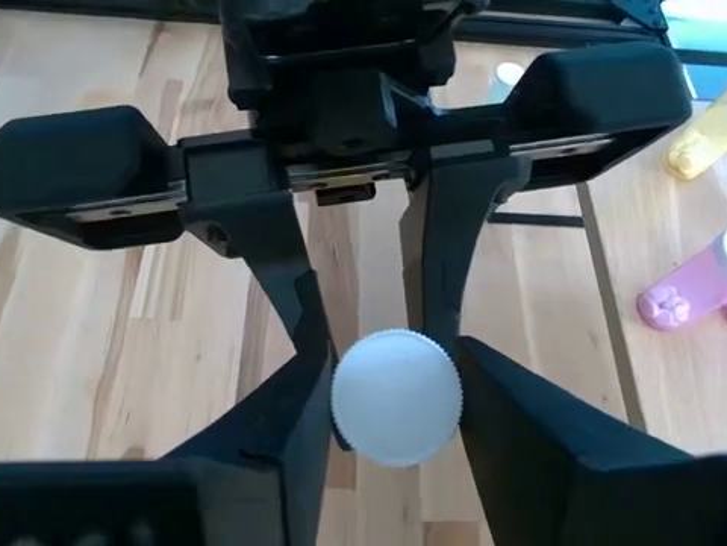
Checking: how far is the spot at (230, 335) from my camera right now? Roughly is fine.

Close to 37 centimetres.

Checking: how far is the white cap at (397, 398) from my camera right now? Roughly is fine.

Close to 10 centimetres.

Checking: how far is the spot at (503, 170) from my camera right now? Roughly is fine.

Close to 15 centimetres.

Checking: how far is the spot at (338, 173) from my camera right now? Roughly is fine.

Close to 15 centimetres.

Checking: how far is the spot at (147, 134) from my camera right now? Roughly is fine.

Close to 13 centimetres.

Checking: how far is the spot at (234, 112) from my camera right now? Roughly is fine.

Close to 46 centimetres.

